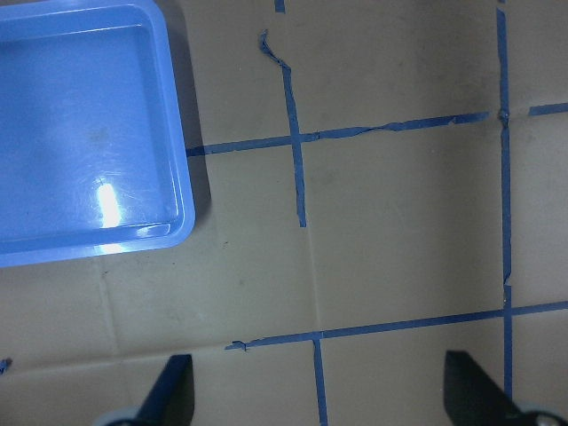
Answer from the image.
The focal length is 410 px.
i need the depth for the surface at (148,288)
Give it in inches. 19.4in
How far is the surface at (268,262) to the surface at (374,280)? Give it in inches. 5.1in
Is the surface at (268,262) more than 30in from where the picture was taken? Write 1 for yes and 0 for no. 0
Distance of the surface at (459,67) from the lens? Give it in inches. 17.9in
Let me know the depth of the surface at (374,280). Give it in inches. 19.5in
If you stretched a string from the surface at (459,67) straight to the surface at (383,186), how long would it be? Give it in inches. 6.1in
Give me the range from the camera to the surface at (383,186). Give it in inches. 18.7in
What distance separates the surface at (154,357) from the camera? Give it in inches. 20.0in
